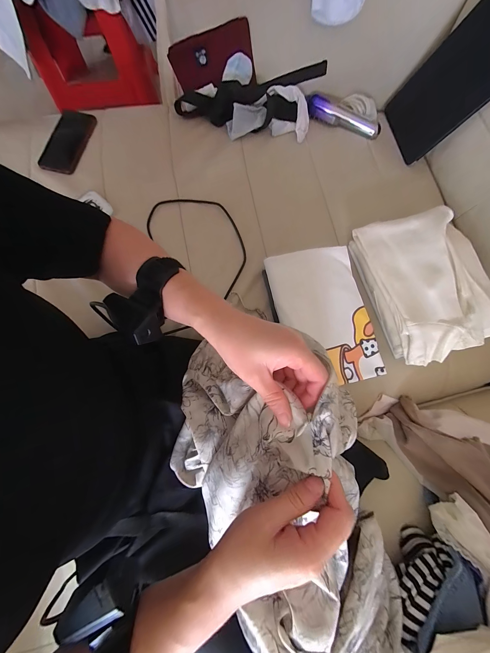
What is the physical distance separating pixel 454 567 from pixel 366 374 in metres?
0.281

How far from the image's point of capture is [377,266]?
48.2 centimetres

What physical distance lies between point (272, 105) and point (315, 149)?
0.458ft

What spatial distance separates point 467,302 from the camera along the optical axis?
1.486 feet

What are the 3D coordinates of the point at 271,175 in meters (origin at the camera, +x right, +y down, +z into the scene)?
(0.063, -0.362, 0.592)

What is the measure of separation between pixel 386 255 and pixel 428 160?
0.325 meters

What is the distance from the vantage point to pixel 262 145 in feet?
1.935

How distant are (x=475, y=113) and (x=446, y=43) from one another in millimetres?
177

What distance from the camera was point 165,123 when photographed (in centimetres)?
59.6

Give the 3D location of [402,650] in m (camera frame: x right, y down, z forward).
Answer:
(0.202, 0.415, 0.317)

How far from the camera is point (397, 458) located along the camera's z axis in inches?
18.03

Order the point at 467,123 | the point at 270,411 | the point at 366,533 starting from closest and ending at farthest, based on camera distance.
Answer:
the point at 270,411 → the point at 366,533 → the point at 467,123

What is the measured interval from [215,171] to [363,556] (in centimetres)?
72.8

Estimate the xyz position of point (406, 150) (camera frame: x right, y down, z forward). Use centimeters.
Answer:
(39.0, -42.5, 59.5)

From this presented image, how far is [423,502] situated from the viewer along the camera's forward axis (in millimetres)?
418

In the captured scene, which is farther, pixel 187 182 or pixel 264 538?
pixel 187 182

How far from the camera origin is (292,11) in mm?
498

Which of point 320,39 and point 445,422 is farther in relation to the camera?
point 320,39

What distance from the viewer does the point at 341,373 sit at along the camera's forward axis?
42.6 centimetres

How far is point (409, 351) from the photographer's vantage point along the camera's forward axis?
1.434 ft

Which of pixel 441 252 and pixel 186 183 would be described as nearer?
pixel 441 252

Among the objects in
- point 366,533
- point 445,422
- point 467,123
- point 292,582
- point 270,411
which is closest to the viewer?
point 292,582

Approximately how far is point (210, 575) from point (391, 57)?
0.951 m
